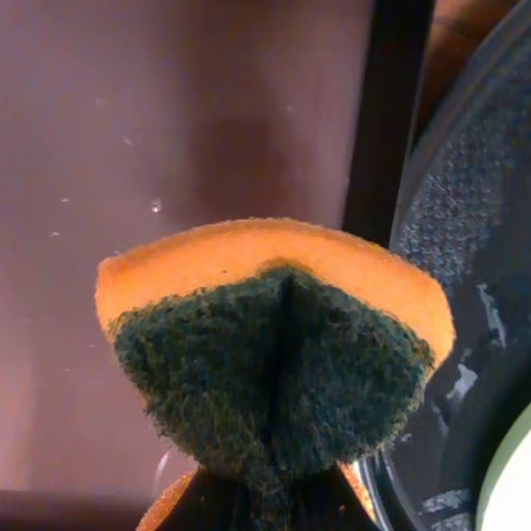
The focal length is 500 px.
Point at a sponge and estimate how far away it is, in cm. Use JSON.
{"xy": [278, 328], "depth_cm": 7.3}
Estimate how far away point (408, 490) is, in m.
0.22
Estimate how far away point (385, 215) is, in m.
0.16
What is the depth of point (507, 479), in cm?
21.4
